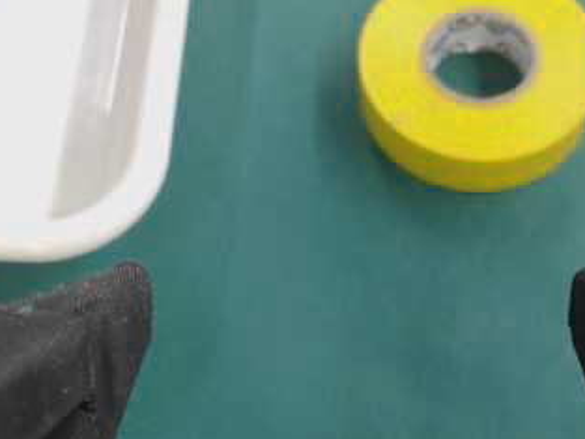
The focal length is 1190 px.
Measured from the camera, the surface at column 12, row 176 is 368 mm away.
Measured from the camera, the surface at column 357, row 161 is 366 mm away.
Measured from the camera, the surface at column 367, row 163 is 365 mm away.
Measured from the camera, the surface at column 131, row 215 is 314 mm away.
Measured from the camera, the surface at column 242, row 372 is 335 mm away.
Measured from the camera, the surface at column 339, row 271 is 349 mm away.
